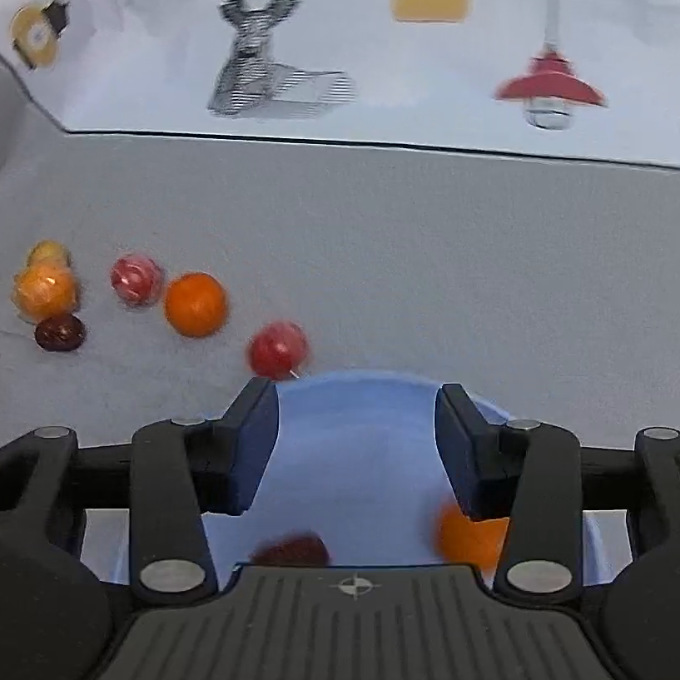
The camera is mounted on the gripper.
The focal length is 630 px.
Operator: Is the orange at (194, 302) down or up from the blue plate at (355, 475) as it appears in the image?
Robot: Up
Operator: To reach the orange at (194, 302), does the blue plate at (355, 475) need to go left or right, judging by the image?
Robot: Left
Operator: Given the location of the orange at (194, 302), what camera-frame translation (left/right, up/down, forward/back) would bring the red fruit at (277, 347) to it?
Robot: Left 5.0 cm, up 2.0 cm, forward 2.6 cm
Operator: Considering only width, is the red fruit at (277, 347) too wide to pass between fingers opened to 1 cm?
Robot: Yes
